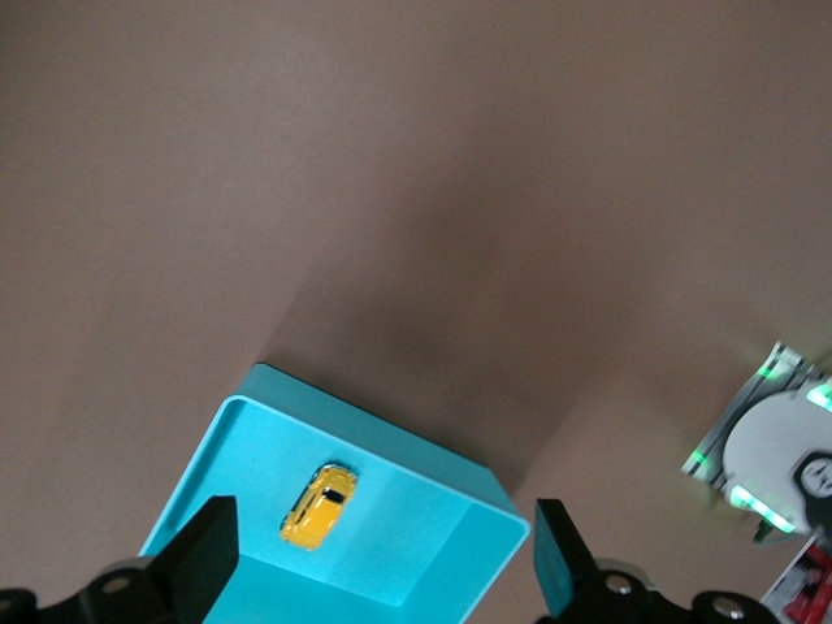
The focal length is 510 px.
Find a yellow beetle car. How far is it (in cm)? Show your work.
Pixel: (313, 516)
Endpoints: (293, 544), (346, 468)
Size in pixels = sqrt((346 - 293)**2 + (544 - 468)**2) = 93 px
True size ~ 10.0 cm
Depth = focal length * true size / size in pixels = 510 * 10.0 / 93 = 54.8 cm
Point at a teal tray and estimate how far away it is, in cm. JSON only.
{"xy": [429, 529], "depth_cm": 60.6}
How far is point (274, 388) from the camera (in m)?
0.470
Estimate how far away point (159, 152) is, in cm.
44.3
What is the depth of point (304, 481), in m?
0.560
